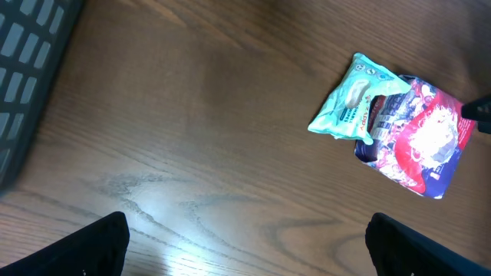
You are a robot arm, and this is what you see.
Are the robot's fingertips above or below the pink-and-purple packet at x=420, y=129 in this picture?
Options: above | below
below
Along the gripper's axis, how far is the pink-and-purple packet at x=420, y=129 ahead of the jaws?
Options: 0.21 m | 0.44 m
0.21 m
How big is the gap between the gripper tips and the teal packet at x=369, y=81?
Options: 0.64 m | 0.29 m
0.29 m
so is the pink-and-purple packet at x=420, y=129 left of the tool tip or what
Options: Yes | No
No
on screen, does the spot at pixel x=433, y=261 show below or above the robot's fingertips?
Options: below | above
below
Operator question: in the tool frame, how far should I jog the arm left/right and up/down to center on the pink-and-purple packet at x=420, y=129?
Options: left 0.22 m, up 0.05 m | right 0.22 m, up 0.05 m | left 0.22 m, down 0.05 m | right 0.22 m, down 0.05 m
right 0.22 m, down 0.05 m
